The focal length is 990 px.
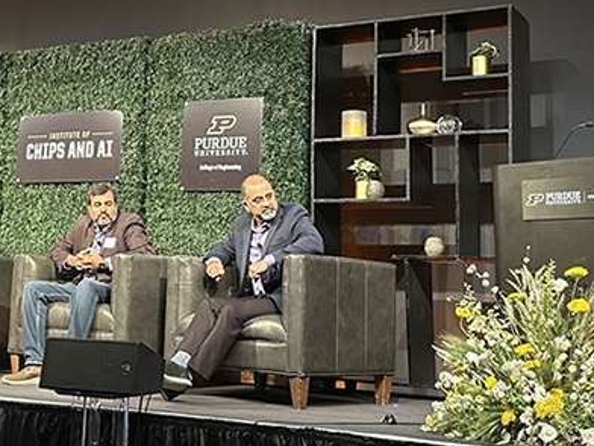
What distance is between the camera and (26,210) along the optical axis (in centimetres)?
656

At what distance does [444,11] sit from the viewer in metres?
5.62

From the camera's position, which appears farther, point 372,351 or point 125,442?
point 372,351

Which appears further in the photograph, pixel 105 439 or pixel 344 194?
pixel 344 194

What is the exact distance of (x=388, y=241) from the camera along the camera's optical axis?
583cm

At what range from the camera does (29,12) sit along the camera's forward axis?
708 cm

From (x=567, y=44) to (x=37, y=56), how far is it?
3.45 metres

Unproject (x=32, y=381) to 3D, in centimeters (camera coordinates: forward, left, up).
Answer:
(487, 133, -80)

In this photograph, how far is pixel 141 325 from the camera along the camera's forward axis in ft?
15.4

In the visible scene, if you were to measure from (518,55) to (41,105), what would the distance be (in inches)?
125

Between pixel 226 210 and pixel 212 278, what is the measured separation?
48.3 inches

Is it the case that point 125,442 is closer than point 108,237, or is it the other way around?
point 125,442

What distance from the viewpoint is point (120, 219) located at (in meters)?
5.60

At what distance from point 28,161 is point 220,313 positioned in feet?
9.36

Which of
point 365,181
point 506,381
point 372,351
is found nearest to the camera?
point 506,381

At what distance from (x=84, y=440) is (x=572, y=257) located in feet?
5.55

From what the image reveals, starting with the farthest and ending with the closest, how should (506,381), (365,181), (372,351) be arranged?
(365,181) > (372,351) > (506,381)

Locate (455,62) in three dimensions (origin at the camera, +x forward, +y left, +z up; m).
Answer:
(5.57, -0.86, 0.88)

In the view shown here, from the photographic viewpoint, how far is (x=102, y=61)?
6.46m

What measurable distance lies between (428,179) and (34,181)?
2675 millimetres

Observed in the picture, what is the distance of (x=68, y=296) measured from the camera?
5.13 meters

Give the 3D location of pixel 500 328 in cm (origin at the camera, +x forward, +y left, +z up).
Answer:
(328, -65, -34)

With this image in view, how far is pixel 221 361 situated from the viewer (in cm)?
433
